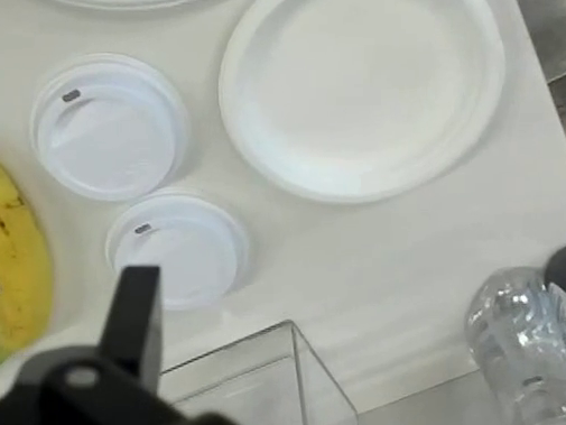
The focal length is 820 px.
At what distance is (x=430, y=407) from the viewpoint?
0.579 m

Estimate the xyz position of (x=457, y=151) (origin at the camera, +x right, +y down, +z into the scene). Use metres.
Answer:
(0.097, -0.034, 0.468)

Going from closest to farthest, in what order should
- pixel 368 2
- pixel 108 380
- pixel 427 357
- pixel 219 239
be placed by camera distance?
pixel 108 380, pixel 368 2, pixel 219 239, pixel 427 357

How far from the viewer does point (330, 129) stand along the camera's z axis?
0.464m

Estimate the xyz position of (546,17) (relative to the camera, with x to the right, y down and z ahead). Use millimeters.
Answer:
(346, -258, 1121)

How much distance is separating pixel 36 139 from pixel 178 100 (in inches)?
3.21

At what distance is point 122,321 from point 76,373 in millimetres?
20

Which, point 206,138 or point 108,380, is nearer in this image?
point 108,380

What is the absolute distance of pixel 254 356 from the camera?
54.2 cm

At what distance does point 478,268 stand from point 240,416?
0.177m

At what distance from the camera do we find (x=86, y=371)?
0.113 metres

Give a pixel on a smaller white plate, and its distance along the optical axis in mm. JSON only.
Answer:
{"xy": [363, 74], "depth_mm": 447}

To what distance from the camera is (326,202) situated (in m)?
0.495

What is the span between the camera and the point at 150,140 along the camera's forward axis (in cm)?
44.8

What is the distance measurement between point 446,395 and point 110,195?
10.94 inches

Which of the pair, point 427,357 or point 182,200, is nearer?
point 182,200

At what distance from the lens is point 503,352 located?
0.520 m

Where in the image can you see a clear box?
[265,390]

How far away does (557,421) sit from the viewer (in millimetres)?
460
